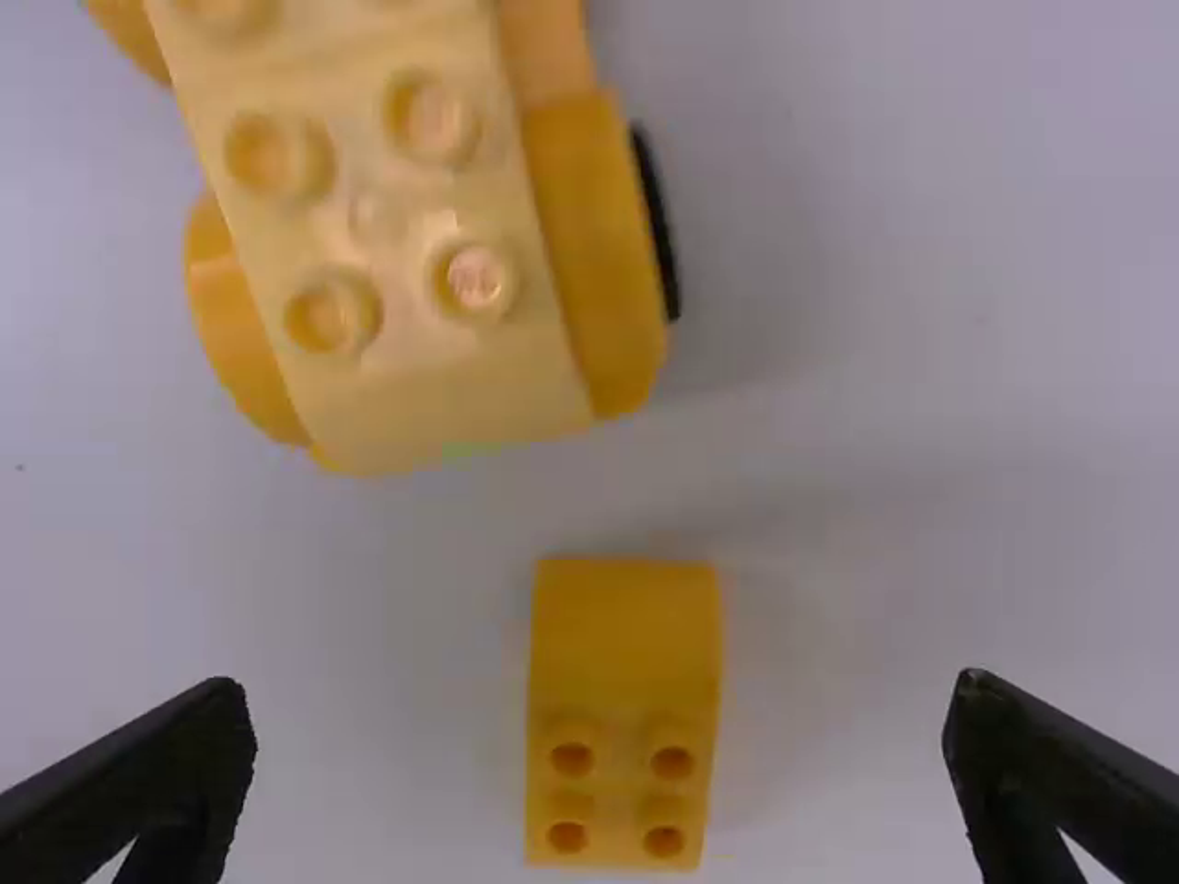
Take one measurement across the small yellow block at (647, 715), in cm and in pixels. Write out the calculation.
True span ≈ 3.0 cm
Endpoints: (525, 709), (720, 719)
Span in pixels = √((720 - 525)² + (719 - 709)²) = 195 px
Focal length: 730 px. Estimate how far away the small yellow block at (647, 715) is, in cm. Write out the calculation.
Distance = focal length × true span / span in pixels = 730 × 3.0 / 195 = 11.2 cm
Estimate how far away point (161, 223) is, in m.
0.110
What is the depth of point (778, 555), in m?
0.127
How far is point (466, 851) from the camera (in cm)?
15.1
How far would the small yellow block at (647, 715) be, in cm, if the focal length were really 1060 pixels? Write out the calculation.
Distance = focal length × true span / span in pixels = 1060 × 3.0 / 195 = 16.3 cm
